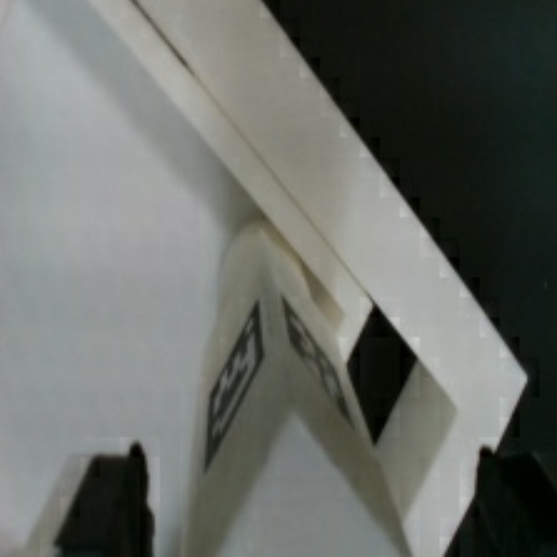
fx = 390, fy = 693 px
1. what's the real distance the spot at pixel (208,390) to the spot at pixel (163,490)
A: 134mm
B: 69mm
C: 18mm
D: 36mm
B
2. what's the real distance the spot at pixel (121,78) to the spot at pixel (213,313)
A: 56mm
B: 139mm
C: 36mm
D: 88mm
A
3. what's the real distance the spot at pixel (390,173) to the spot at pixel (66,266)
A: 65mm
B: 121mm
B
